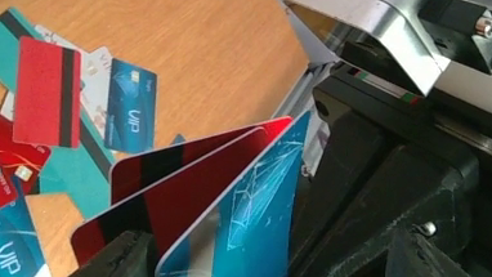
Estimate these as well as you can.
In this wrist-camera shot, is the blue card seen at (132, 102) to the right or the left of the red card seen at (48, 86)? right
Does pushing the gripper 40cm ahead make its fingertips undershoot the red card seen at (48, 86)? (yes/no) No
